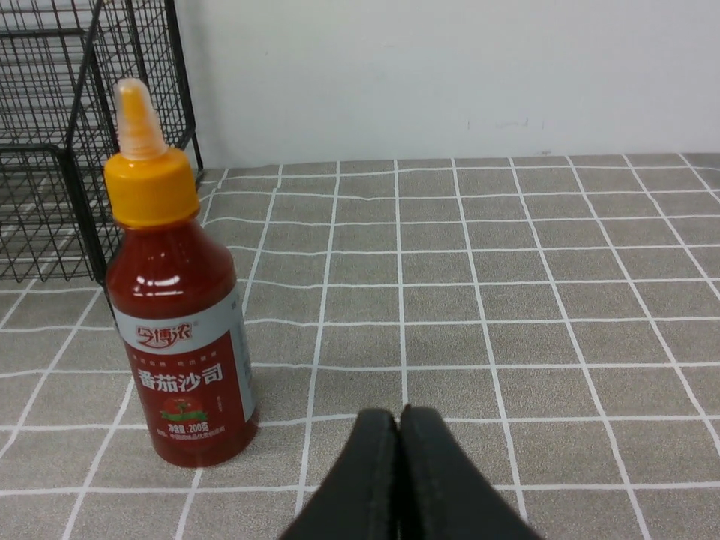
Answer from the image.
<question>How far is it from the spot at pixel (511, 271) over to the red sauce bottle at (179, 322)? I need it in inches. No need to be exact. Answer in JSON.</question>
<answer>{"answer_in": 10}</answer>
<question>How much distance separates the camera from the spot at pixel (565, 78)? I need it in inches. No need to be exact. Answer in JSON.</question>
<answer>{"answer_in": 22}</answer>
<question>Can you see whether the spot at pixel (323, 121) or the red sauce bottle at (179, 322) is farther from the camera? Answer in JSON.</question>
<answer>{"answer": "spot at pixel (323, 121)"}</answer>
<question>Does the spot at pixel (326, 151) lie beyond 10 in of the camera? Answer in JSON.</question>
<answer>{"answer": true}</answer>
<question>Of the spot at pixel (319, 466) and the spot at pixel (511, 271), which one is farther from the camera? Answer in JSON.</question>
<answer>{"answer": "spot at pixel (511, 271)"}</answer>
<question>The spot at pixel (323, 121) and the spot at pixel (469, 326): distance? I need it in inches. No need to be exact. Answer in JSON.</question>
<answer>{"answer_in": 10}</answer>
<question>How far from the camera would you say the spot at pixel (56, 217) is? I need it in inches. No need to be exact. Answer in JSON.</question>
<answer>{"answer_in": 21}</answer>
<question>Estimate depth: the spot at pixel (469, 326). I need it in inches. No need to be exact. Answer in JSON.</question>
<answer>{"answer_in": 16}</answer>
